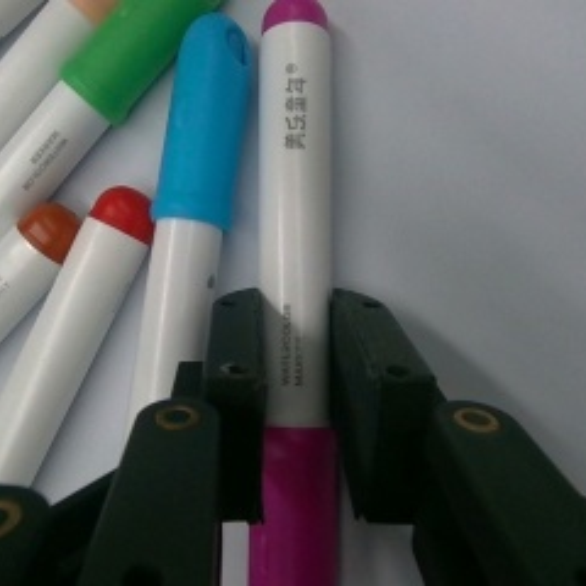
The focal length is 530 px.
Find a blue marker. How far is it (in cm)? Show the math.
Pixel: (194, 196)
Edges: (151, 213), (226, 225)
Span in the image = sqrt((226 - 151)^2 + (225 - 213)^2) = 76 px
True span ≈ 1.6 cm
Distance from the camera = focal length * true span / span in the image = 530 * 1.6 / 76 = 11.2 cm
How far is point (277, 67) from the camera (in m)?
0.095
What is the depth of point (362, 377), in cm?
7.4
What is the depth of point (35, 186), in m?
0.124
